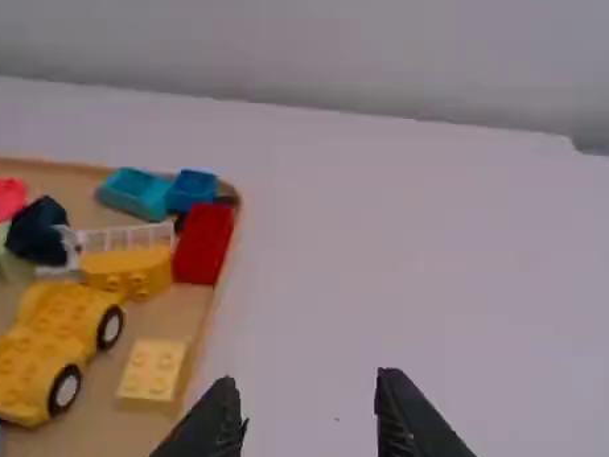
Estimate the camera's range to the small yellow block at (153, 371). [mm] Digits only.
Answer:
311
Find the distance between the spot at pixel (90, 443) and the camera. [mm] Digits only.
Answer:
297
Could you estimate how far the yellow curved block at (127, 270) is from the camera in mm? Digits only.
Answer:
350
